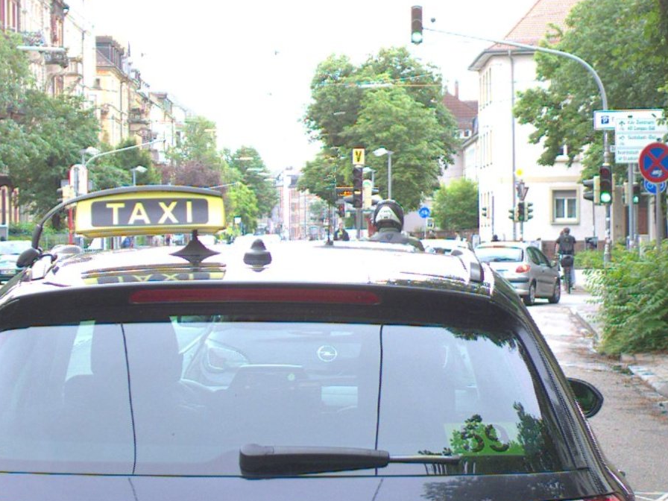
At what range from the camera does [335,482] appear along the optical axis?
4.98 metres

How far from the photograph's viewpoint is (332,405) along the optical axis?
16.1ft

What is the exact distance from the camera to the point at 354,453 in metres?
4.92

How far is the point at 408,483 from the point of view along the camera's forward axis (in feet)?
16.1

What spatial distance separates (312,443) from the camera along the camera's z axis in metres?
4.88

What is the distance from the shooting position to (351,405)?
4907 mm

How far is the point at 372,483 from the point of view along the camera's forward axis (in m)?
4.94
